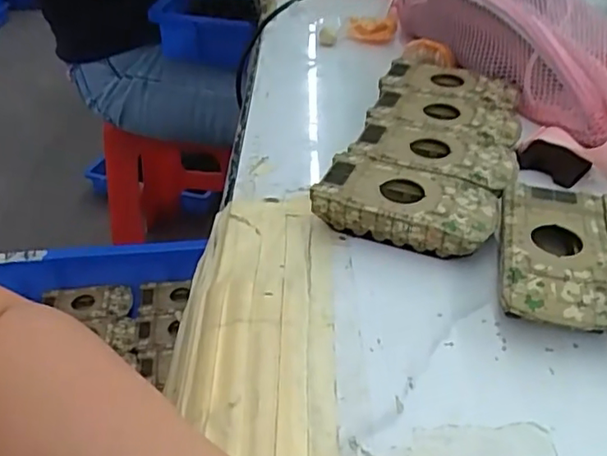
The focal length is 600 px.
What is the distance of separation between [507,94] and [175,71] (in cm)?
55.9

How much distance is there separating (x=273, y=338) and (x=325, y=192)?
93 mm

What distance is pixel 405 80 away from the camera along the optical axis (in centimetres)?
44.1

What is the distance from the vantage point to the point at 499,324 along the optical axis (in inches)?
11.38

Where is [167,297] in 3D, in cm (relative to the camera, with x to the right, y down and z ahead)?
(-15.4, 7.9, 67.8)

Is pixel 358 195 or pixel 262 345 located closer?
pixel 262 345

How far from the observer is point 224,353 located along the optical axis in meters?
0.269

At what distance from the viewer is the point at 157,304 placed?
0.673 m

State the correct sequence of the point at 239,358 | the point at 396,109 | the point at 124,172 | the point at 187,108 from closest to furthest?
the point at 239,358 < the point at 396,109 < the point at 187,108 < the point at 124,172

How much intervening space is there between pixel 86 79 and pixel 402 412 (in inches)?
34.24

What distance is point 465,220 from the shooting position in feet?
1.042

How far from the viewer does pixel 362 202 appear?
0.324 meters

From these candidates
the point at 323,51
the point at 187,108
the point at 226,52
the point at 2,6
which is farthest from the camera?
the point at 2,6

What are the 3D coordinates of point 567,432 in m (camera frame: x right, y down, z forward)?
(0.108, 0.083, 0.245)

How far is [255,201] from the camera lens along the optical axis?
36.7 cm

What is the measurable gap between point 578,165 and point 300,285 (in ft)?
0.689

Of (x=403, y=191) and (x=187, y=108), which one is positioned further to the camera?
(x=187, y=108)

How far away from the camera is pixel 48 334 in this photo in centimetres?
25.6

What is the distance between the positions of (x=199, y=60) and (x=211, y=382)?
2.170 ft

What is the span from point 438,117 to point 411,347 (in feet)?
0.610

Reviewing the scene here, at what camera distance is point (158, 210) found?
1.615m

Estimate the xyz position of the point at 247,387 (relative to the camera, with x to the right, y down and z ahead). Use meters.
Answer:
(-0.023, 0.066, 0.251)

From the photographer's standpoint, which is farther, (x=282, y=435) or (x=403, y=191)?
(x=403, y=191)
